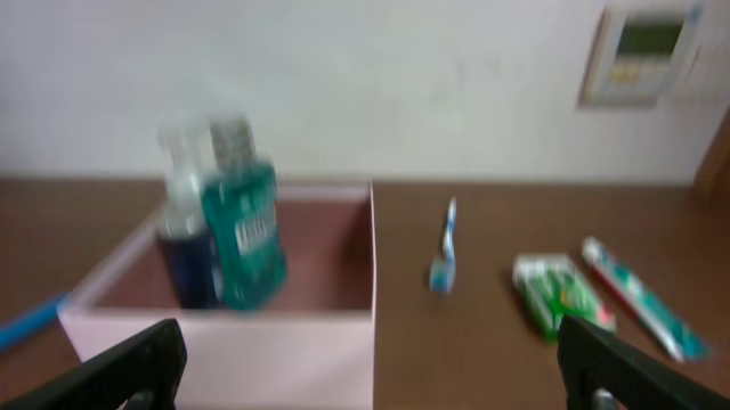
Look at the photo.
If a horizontal line sweeps down the photo from its top edge, which would it touch first, the toothpaste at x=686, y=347 or the bottle at x=240, y=194?
the bottle
To decrease the gap between the toothpaste and the bottle at x=240, y=194 by moving only the toothpaste, do I sweep it left or right in the image?
left
Which of the bottle at x=240, y=194 or the toothpaste leaves more empty space between itself and the bottom of the image?
the bottle
If the green soap packet at x=551, y=284 and the bottle at x=240, y=194 swapped places, on which side of the green soap packet at x=551, y=284 would the bottle at x=240, y=194 then be in the image, right or left?
right
If you cut out the green soap packet at x=551, y=284 and the toothpaste and pasted them in a row keeping their left-to-right order, which would be leftmost, the toothpaste or the green soap packet at x=551, y=284?
the green soap packet
